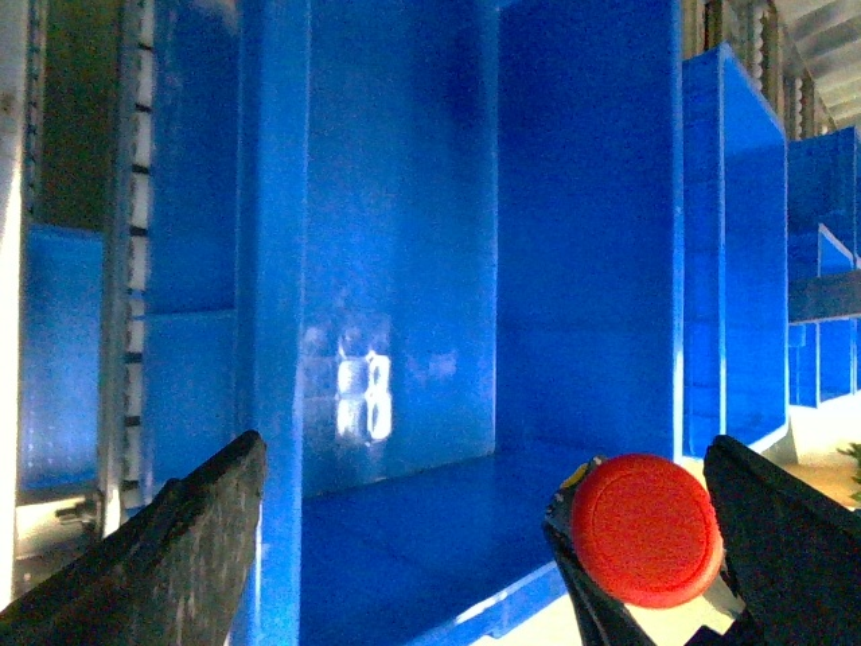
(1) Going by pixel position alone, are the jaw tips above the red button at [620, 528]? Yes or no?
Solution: yes
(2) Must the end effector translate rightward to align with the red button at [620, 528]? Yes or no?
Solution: yes
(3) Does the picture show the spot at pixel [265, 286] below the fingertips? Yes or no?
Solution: no
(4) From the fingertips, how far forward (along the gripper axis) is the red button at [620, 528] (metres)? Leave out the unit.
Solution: 0.01
